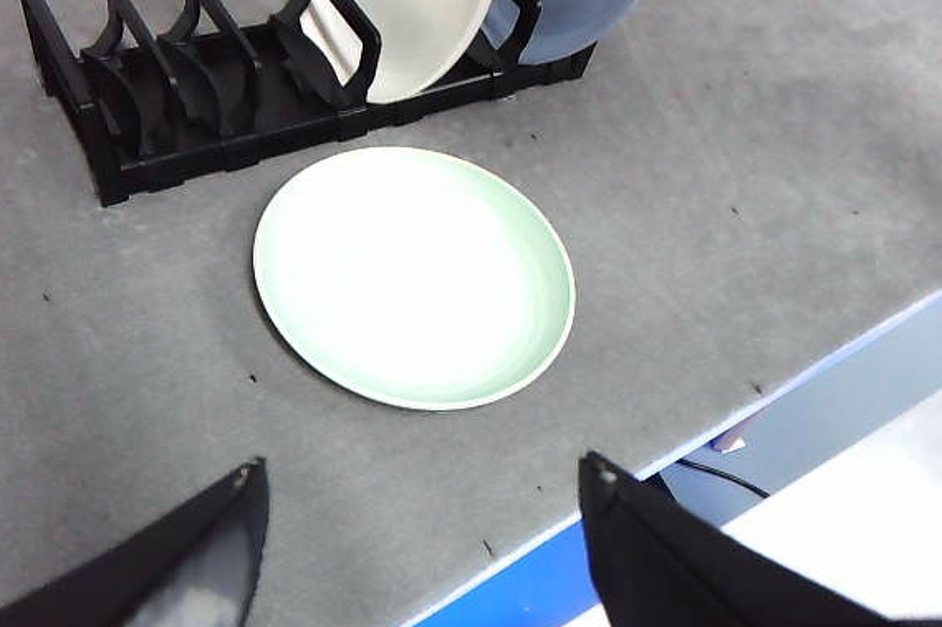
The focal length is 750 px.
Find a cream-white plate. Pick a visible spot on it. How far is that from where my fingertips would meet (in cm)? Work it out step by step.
Where the fingertips would meet: pixel (424, 480), depth ≈ 13.3 cm
Cream-white plate: pixel (418, 282), depth ≈ 47.9 cm
Forward = object depth − fingertip depth = 47.9 − 13.3 = 34.6 cm
Right of the fingertips ≈ -0.4 cm
Down from the fingertips ≈ -5.7 cm
Distance = √(forward² + right² + down²) = √(34.6² + (-0.4)² + (-5.7)²) = 35.1 cm
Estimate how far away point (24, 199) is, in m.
0.46
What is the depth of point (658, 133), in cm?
61.9
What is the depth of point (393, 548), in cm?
38.8
